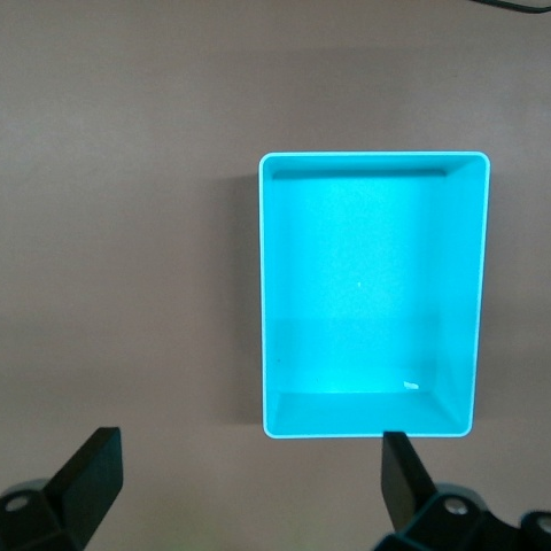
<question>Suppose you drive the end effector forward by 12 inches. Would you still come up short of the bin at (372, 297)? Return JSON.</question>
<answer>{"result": true}</answer>
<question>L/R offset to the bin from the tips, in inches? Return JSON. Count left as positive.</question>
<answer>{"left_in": -5.0}</answer>
